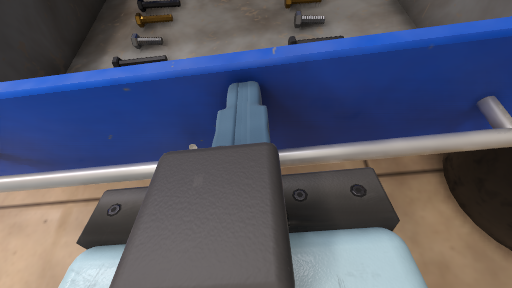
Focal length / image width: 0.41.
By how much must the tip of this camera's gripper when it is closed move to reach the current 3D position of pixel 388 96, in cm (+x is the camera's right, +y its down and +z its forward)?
(10.5, -0.4, 1.0)

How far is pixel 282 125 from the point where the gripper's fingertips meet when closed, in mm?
48

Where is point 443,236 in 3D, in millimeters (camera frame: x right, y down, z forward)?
(498, 246, 590)

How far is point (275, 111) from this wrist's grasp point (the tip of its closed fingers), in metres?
0.029

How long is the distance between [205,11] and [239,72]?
0.317 metres

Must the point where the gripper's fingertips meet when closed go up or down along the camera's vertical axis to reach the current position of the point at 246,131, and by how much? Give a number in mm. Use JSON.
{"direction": "down", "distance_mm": 25}

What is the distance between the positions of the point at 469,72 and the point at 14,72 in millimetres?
454

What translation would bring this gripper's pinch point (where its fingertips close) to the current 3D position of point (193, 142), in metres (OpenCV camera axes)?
(-0.052, 0.029, 0.052)

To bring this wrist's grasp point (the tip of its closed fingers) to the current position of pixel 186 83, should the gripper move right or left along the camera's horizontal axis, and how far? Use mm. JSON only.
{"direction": "left", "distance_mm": 39}

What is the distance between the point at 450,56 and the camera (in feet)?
0.446

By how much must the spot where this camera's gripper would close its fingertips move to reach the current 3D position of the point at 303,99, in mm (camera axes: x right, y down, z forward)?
(42, -2, 8)

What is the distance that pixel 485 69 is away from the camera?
146mm

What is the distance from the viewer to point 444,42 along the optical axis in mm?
128

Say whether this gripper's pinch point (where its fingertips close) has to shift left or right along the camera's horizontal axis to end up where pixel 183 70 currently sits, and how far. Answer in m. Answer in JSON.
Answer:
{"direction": "left", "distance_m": 0.039}

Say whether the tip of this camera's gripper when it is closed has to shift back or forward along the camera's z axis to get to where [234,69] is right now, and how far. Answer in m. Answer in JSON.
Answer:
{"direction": "back", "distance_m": 0.018}

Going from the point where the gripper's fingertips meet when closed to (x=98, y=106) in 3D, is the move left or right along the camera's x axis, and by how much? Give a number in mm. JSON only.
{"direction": "left", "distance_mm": 106}

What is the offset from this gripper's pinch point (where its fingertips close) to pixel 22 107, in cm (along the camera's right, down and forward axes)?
(-15.8, 0.5, 0.1)

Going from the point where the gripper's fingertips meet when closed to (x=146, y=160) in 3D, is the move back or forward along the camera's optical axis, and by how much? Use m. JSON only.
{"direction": "forward", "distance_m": 0.078}

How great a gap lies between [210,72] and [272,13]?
28.2cm

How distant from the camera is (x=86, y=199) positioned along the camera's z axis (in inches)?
29.96
